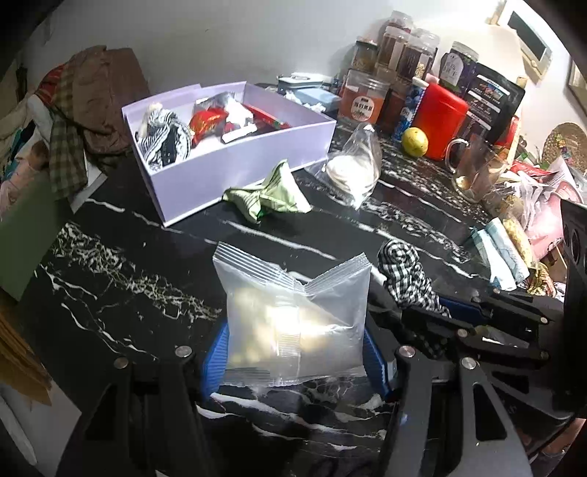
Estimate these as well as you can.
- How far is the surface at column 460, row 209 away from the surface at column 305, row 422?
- About 35.8 centimeters, straight-line.
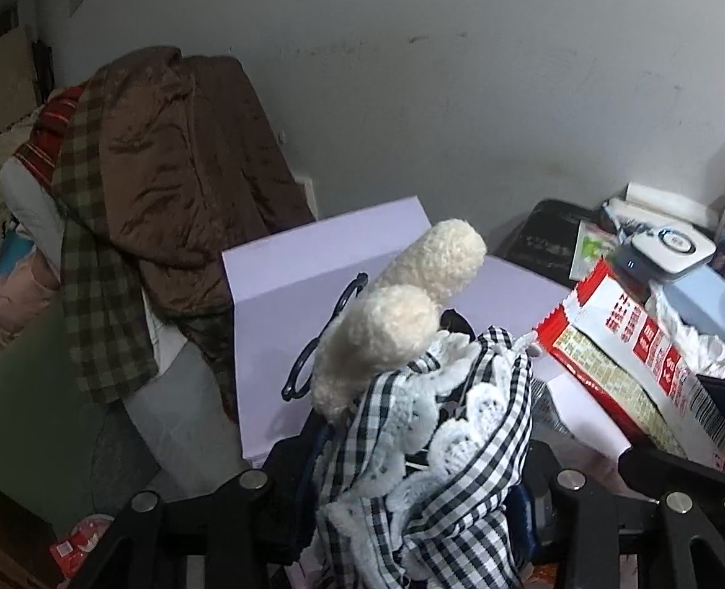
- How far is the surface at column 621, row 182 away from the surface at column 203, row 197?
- About 58.6 centimeters, straight-line.
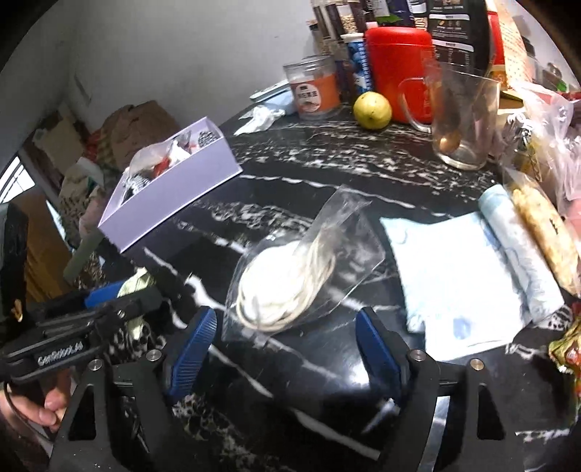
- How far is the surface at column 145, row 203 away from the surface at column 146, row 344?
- About 18.2 centimeters, straight-line.
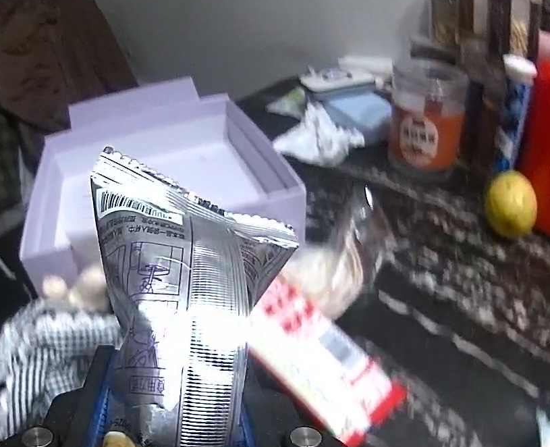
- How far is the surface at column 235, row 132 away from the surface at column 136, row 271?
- About 38.6 centimeters, straight-line.
